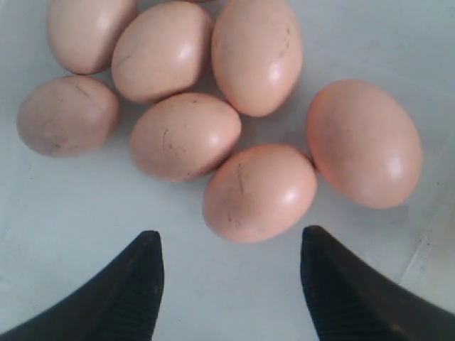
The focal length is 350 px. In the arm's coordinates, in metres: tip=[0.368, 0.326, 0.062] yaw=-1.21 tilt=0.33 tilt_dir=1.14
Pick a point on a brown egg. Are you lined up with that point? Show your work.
Brown egg: at (68, 116)
Where the gripper would land: (246, 225)
Offset right in the image ≈ -0.091 m
Offset up in the image ≈ 0.044 m
Image right, in the arm's axes = (cos(yaw), sin(yaw)) = (cos(-1.21), sin(-1.21)) = (0.353, -0.936)
Image up, in the arm's axes = (-sin(yaw), cos(yaw)) = (0.936, 0.353)
Move = offset right * image right + offset up * image up = -0.091 * (0.353, -0.936) + 0.044 * (0.936, 0.353) = (0.009, 0.101) m
Target = tip + move = (0.368, 0.326) + (0.009, 0.101) = (0.377, 0.427) m
Distance to move = sqrt(0.009^2 + 0.101^2) = 0.101 m
Lined up (within 0.02 m)? 0.101 >= 0.02, so no
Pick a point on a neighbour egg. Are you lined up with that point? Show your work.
Neighbour egg: at (259, 193)
Where the gripper would land: (246, 225)
Offset right in the image ≈ 0.005 m
Offset up in the image ≈ 0.014 m
Image right, in the arm's axes = (cos(yaw), sin(yaw)) = (cos(-1.21), sin(-1.21)) = (0.353, -0.936)
Image up, in the arm's axes = (-sin(yaw), cos(yaw)) = (0.936, 0.353)
Move = offset right * image right + offset up * image up = 0.005 * (0.353, -0.936) + 0.014 * (0.936, 0.353) = (0.015, 0.000) m
Target = tip + move = (0.368, 0.326) + (0.015, 0.000) = (0.383, 0.326) m
Distance to move = sqrt(0.015^2 + 0.000^2) = 0.015 m
Lined up (within 0.02 m)? 0.015 < 0.02, so yes
